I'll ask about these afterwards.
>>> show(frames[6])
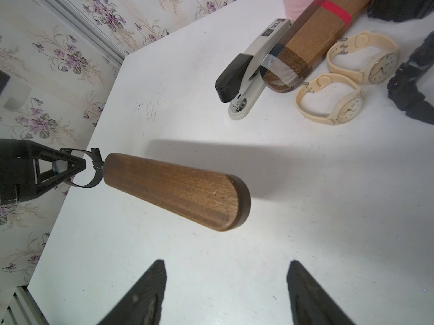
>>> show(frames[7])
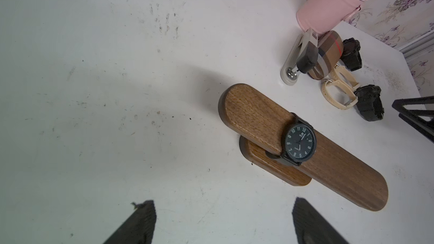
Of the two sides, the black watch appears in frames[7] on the right.
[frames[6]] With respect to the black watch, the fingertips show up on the left side of the frame.
